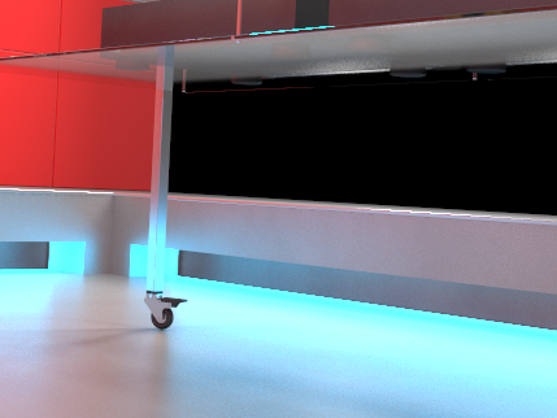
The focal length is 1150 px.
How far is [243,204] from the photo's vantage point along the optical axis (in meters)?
3.14

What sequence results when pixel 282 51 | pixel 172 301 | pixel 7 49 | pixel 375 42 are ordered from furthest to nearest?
pixel 7 49, pixel 172 301, pixel 282 51, pixel 375 42

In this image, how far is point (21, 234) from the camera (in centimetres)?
333

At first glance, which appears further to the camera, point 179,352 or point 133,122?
point 133,122

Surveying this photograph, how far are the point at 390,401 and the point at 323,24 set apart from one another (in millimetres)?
544

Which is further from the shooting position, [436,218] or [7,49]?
[7,49]

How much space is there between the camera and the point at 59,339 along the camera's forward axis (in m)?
2.09

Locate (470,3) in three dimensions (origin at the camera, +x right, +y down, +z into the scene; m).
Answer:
(0.22, -0.24, 1.33)

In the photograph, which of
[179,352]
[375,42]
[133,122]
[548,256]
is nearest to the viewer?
[375,42]

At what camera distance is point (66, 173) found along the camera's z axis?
4.38 meters

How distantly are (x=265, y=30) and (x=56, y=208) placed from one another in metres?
1.97

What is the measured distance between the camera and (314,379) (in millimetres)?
1821

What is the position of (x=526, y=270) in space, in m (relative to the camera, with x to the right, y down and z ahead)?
(0.53, 0.13, 2.52)

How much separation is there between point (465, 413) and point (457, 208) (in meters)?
2.05

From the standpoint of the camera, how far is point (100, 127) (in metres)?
4.49

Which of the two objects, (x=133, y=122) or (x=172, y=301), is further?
(x=133, y=122)

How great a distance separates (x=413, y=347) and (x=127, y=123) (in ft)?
8.34

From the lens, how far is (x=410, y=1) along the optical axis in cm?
139

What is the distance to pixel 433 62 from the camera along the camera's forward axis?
1.57 meters

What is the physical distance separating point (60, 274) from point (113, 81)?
1.49 metres

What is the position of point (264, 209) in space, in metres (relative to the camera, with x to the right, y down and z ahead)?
(-0.04, 0.00, 3.09)

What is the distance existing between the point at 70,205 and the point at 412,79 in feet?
6.03

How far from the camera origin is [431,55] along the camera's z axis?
148 centimetres
